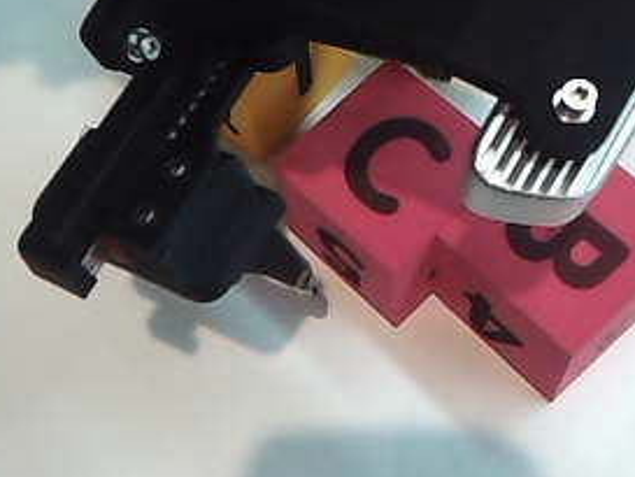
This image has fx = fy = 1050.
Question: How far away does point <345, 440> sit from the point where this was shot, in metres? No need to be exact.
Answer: About 0.33 metres.

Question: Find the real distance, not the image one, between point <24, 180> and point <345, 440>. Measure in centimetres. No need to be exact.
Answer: Straight line: 15 centimetres.

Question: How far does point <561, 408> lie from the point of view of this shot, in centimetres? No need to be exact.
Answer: Its depth is about 33 centimetres.

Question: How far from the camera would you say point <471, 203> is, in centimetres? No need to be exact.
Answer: Point <471, 203> sits about 21 centimetres away.

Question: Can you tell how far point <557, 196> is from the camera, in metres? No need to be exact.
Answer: 0.19 metres or so.

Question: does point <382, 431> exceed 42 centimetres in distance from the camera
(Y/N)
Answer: N

